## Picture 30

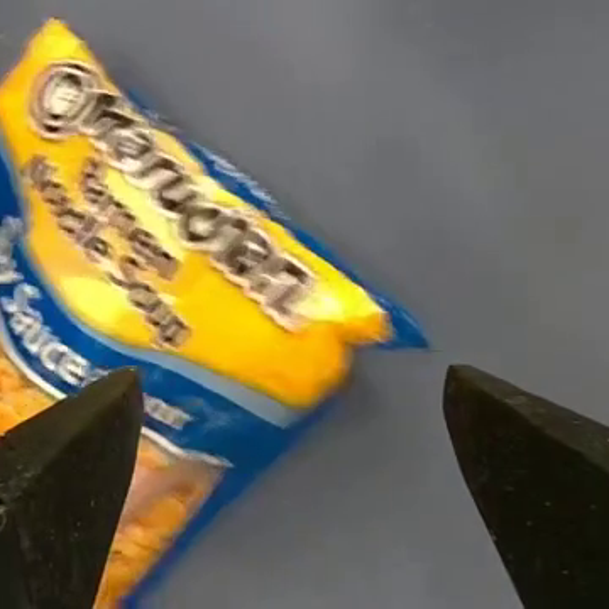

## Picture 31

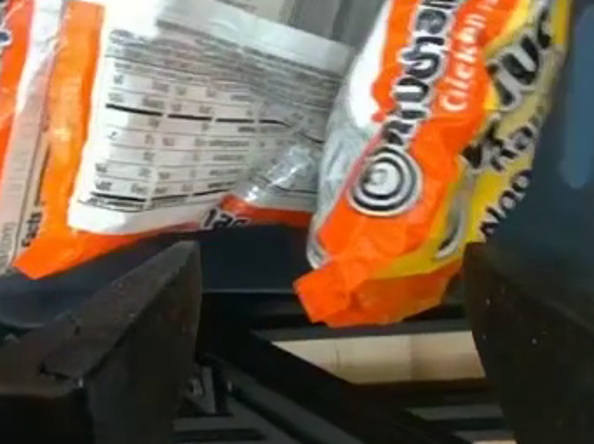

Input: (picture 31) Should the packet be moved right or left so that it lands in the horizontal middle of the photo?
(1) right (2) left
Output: (2)
